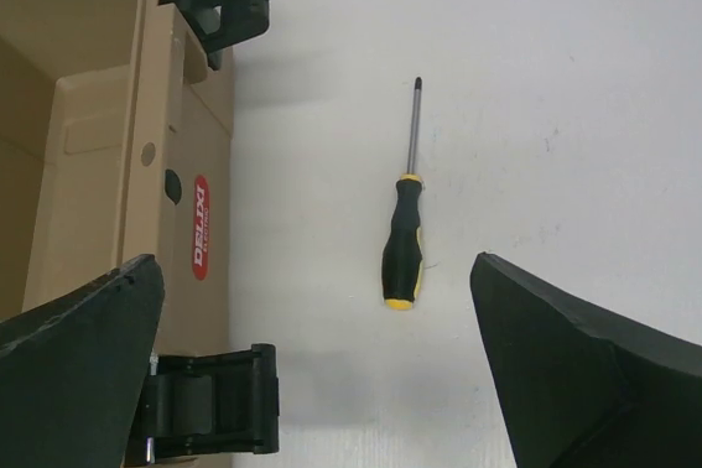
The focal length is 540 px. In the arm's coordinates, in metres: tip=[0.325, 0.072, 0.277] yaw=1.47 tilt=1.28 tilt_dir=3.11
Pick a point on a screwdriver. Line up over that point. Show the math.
Screwdriver: pixel (404, 259)
Going straight down, the gripper lands at: (408, 363)
Offset right in the picture ≈ 0.004 m
Offset up in the picture ≈ 0.070 m
Picture right, in the arm's axes = (cos(yaw), sin(yaw)) = (cos(1.47), sin(1.47)) = (0.101, 0.995)
Picture up, in the arm's axes = (-sin(yaw), cos(yaw)) = (-0.995, 0.101)
Move = offset right × picture right + offset up × picture up = 0.004 × (0.101, 0.995) + 0.070 × (-0.995, 0.101) = (-0.069, 0.011) m
New position = tip + move = (0.325, 0.072) + (-0.069, 0.011) = (0.256, 0.083) m
Distance to move = √((-0.069)² + 0.011²) = 0.070 m
Lined up already (within 0.02 m)? 0.070 ≥ 0.02, so no
